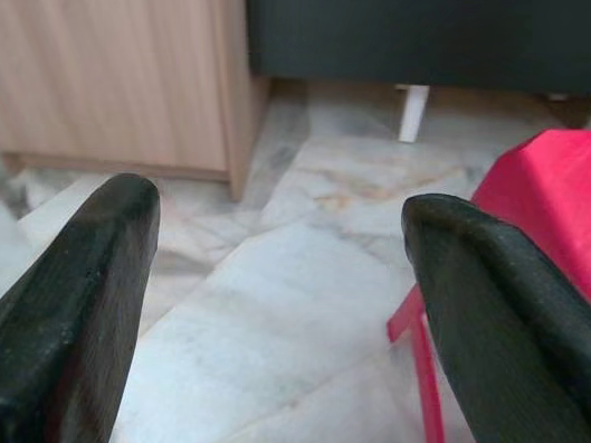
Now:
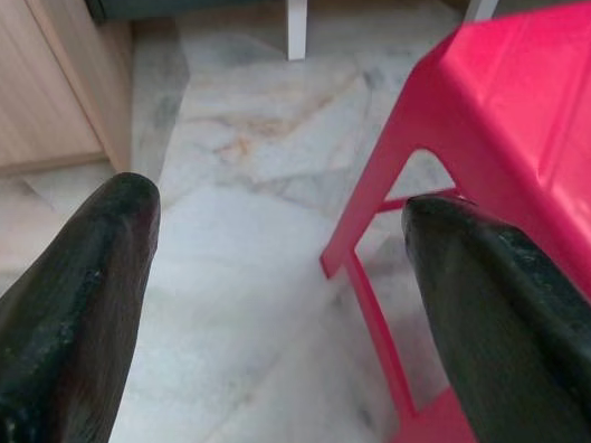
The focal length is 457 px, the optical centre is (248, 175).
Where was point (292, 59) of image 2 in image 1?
[401, 141]
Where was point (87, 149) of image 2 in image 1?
[217, 168]
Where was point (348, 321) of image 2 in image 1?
[400, 369]
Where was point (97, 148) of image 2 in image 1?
[224, 170]
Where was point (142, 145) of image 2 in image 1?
[257, 179]
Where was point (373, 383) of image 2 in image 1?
[411, 429]
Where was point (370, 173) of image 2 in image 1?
hidden
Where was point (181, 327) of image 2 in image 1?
[252, 328]
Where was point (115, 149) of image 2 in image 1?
[237, 175]
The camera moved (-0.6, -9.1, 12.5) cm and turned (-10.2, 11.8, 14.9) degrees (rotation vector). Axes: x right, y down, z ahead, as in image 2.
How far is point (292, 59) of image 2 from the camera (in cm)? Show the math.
Match in image 1: (401, 141)
Lens distortion: small
With the camera's turn undone = (401, 141) rotated by (10.2, -11.8, -14.9) degrees = (282, 35)
Shift in y = 35 − 59 = -24 px
Pixels from centre = 35 − 175 = -140 px
Depth = (focal length × move down − pixels from centre × move ahead) / shift = (457 × (-9.1) − (-140) × 12.5) / (-24) = (-4158.7 − (-1750)) / (-24) = -2408.7 / (-24) = 100.4 cm
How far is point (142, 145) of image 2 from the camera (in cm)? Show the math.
Match in image 1: (257, 179)
Lens distortion: small
With the camera's turn undone = (257, 179) rotated by (10.2, -11.8, -14.9) degrees = (152, 107)
Shift in y = 107 − 145 = -38 px
Pixels from centre = 107 − 175 = -68 px
Depth = (focal length × move down − pixels from centre × move ahead) / shift = (457 × (-9.1) − (-68) × 12.5) / (-38) = (-4158.7 − (-850)) / (-38) = -3308.7 / (-38) = 87.1 cm
